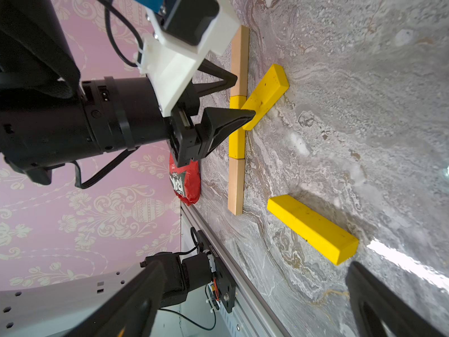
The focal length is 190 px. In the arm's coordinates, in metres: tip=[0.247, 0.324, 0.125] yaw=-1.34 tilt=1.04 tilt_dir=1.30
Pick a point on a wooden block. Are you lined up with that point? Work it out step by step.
Wooden block: at (324, 235)
Where the gripper would land if it went straight down: (366, 227)
Offset right in the picture ≈ -0.021 m
Offset up in the picture ≈ -0.008 m
Picture right, in the arm's axes = (cos(yaw), sin(yaw)) = (cos(-1.34), sin(-1.34)) = (0.229, -0.973)
Picture up, in the arm's axes = (-sin(yaw), cos(yaw)) = (0.973, 0.229)
Move = offset right * picture right + offset up * picture up = -0.021 * (0.229, -0.973) + (-0.008) * (0.973, 0.229) = (-0.013, 0.019) m
Goal = tip + move = (0.247, 0.324) + (-0.013, 0.019) = (0.234, 0.343) m
Length of the move = sqrt((-0.013)^2 + 0.019^2) = 0.023 m
Lined up (within 0.02 m)? 0.023 >= 0.02, so no
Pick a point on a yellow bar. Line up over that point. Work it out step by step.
Yellow bar: at (274, 86)
Where the gripper would land if it went straight down: (366, 227)
Offset right in the picture ≈ -0.093 m
Offset up in the picture ≈ 0.131 m
Picture right, in the arm's axes = (cos(yaw), sin(yaw)) = (cos(-1.34), sin(-1.34)) = (0.229, -0.973)
Picture up, in the arm's axes = (-sin(yaw), cos(yaw)) = (0.973, 0.229)
Move = offset right * picture right + offset up * picture up = -0.093 * (0.229, -0.973) + 0.131 * (0.973, 0.229) = (0.106, 0.120) m
Goal = tip + move = (0.247, 0.324) + (0.106, 0.120) = (0.353, 0.444) m
Length of the move = sqrt(0.106^2 + 0.120^2) = 0.160 m
Lined up before moving (within 0.02 m)? 0.160 >= 0.02, so no
